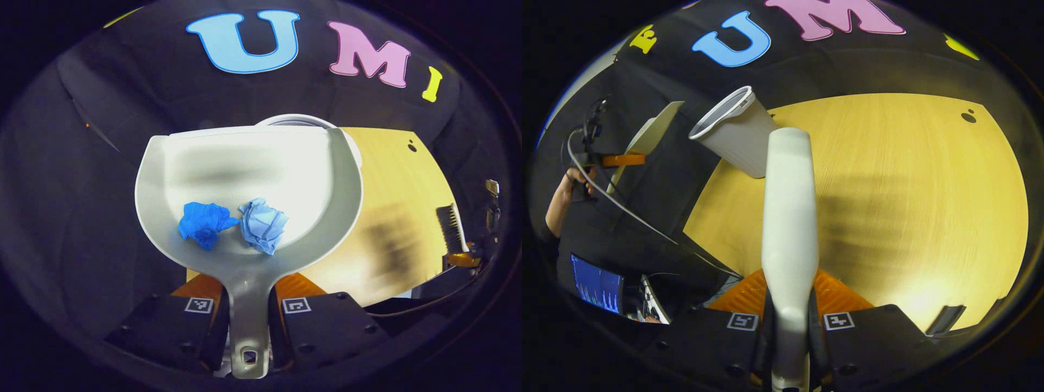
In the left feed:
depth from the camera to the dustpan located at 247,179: 6.1 inches.
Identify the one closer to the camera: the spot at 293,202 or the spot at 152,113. The spot at 293,202.
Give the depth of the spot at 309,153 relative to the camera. 6.3 inches.
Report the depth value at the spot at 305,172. 6.2 inches.
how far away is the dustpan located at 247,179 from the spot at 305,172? 2.1 inches.
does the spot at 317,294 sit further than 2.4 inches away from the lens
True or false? True.
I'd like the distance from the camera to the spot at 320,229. 5.5 inches.
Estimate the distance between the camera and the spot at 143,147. 19.3 inches.
